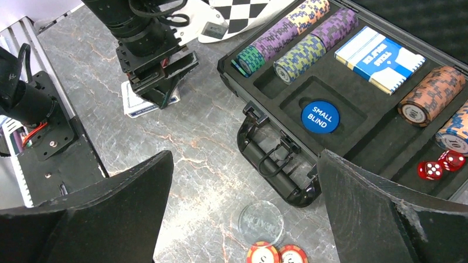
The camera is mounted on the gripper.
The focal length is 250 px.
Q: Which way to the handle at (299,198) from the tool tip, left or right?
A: right
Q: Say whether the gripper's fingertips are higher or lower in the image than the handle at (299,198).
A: higher
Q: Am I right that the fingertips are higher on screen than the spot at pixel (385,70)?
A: no
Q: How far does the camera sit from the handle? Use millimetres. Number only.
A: 312
